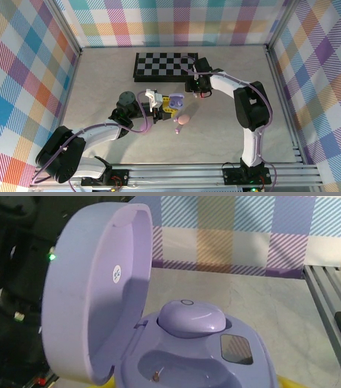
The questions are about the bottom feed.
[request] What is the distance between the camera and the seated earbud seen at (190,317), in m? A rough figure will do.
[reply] approximately 0.09 meters
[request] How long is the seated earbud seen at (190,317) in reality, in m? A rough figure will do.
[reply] approximately 0.02 meters
